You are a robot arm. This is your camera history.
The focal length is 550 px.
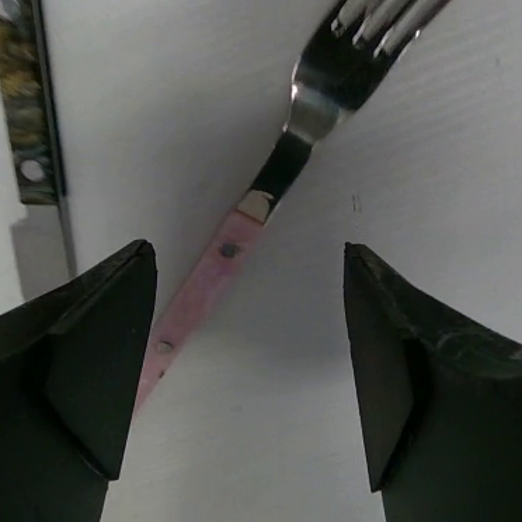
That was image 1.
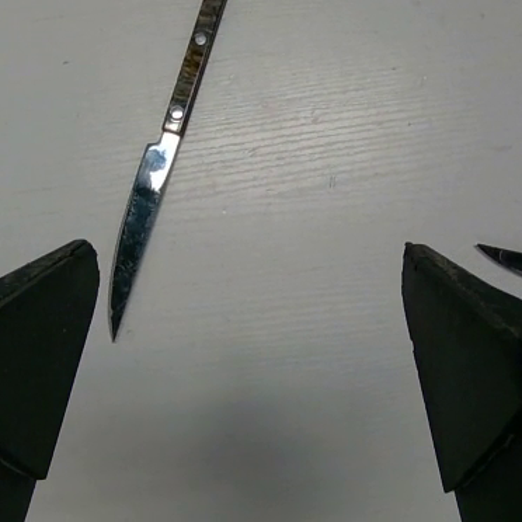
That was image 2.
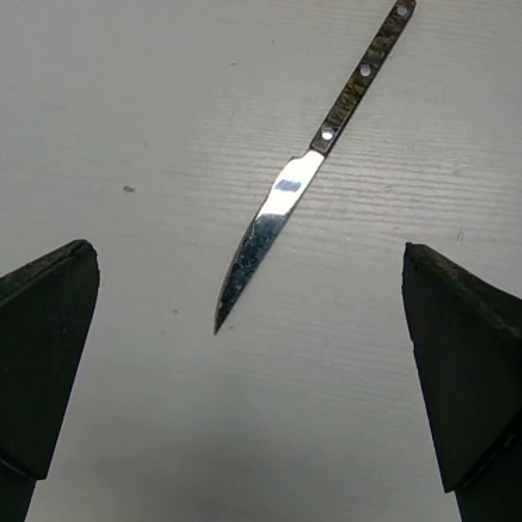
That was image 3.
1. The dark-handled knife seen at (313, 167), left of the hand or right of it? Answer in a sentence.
Relative to my fingers, the dark-handled knife seen at (313, 167) is on my right.
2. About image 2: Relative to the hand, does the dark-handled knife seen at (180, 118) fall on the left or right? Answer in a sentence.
Measured against the claw, the dark-handled knife seen at (180, 118) lies left.
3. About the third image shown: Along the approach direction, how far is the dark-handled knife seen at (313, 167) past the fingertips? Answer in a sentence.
The forward distance from the fingertips along the gripper's pointing direction to the dark-handled knife seen at (313, 167) is 14.0 cm.
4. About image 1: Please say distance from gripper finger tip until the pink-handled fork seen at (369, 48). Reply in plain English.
Distance from the fingertips to the pink-handled fork seen at (369, 48): 6.6 cm.
